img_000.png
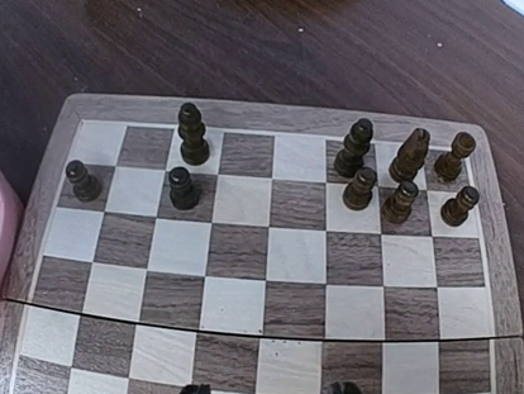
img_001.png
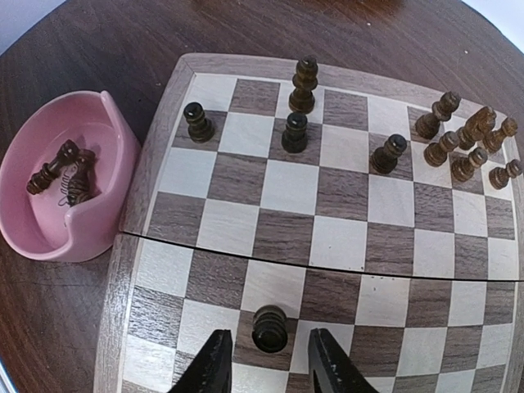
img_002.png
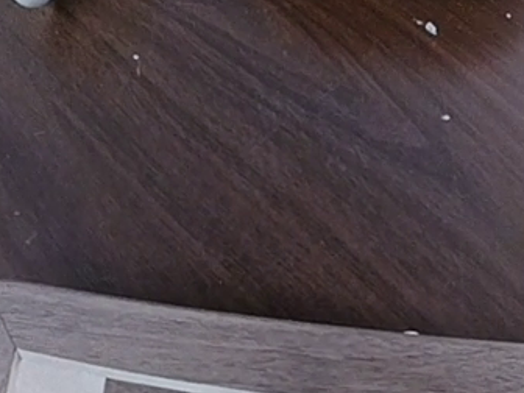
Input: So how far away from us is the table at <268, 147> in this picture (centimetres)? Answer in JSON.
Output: {"result_cm": 21.4}
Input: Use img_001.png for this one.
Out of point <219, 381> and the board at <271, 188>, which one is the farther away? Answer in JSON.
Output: {"result": "board at <271, 188>"}
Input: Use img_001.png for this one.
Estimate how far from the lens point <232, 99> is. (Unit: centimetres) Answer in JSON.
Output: {"result_cm": 17.7}
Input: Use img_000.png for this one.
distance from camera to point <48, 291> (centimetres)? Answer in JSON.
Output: {"result_cm": 20.6}
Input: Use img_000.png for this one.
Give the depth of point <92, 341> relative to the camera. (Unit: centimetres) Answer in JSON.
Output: {"result_cm": 19.6}
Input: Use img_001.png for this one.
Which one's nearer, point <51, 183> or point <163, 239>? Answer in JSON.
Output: {"result": "point <163, 239>"}
